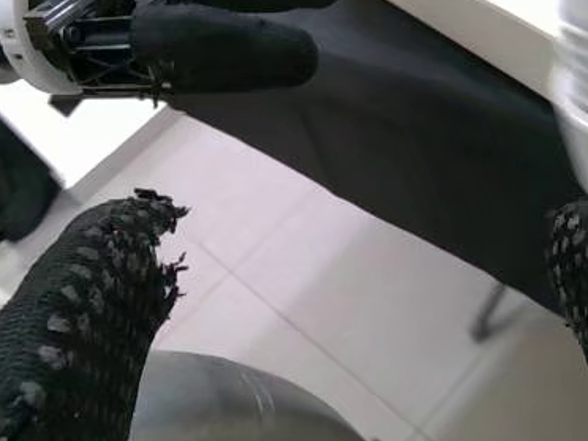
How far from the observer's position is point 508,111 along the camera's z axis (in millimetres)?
220

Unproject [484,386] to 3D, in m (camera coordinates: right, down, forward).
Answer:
(0.262, 0.228, 0.882)

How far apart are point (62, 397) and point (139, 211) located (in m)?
0.036

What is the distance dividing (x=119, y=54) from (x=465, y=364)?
801 millimetres

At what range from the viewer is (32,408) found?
6.2cm

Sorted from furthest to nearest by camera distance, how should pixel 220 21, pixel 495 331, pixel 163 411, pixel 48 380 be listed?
pixel 495 331 → pixel 163 411 → pixel 220 21 → pixel 48 380

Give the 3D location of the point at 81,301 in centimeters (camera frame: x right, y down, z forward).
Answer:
(-2.4, 0.9, 7.4)

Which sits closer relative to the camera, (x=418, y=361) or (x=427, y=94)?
(x=427, y=94)

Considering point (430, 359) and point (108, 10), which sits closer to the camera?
point (108, 10)

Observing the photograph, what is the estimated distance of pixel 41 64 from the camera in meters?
0.234

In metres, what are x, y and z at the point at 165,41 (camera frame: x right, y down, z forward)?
(-0.041, -0.057, 0.204)

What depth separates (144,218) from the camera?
3.70 inches

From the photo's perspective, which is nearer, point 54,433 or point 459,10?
point 54,433

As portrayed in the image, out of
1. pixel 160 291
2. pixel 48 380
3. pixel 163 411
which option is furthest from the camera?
pixel 163 411

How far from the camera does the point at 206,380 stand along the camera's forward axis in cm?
43.0

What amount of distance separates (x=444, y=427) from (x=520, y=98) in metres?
0.741

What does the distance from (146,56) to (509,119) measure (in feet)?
0.414

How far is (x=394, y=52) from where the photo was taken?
27.4 cm

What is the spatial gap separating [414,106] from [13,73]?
165mm

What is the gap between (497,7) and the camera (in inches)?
8.89

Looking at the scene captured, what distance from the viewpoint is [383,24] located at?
29.4 cm

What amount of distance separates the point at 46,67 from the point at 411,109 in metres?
0.143

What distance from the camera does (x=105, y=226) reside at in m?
0.088
